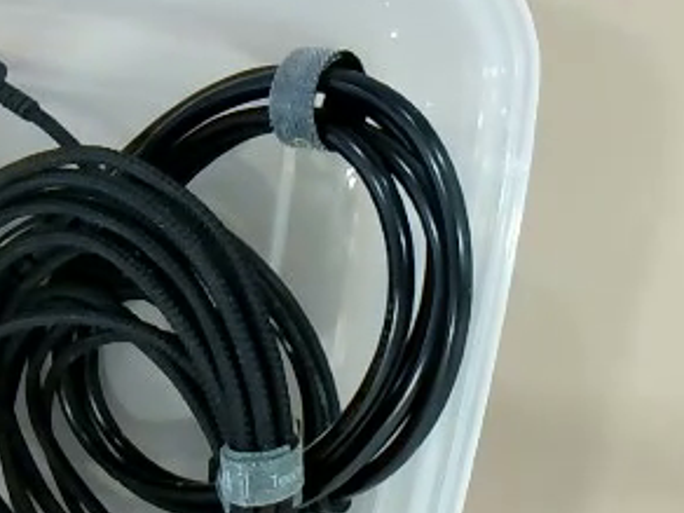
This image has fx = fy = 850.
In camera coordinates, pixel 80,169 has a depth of 0.209m.
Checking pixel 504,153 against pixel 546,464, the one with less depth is pixel 504,153.
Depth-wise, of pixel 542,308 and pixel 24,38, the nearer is pixel 24,38.
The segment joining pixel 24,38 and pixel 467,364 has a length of 0.179m.
